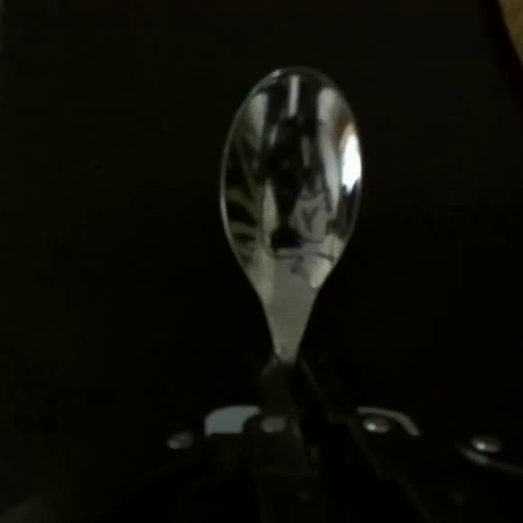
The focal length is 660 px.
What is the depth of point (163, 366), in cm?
18.2
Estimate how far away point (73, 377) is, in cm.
18.4
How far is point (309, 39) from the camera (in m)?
0.173
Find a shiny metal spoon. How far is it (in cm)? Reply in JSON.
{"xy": [289, 197], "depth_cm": 16.8}
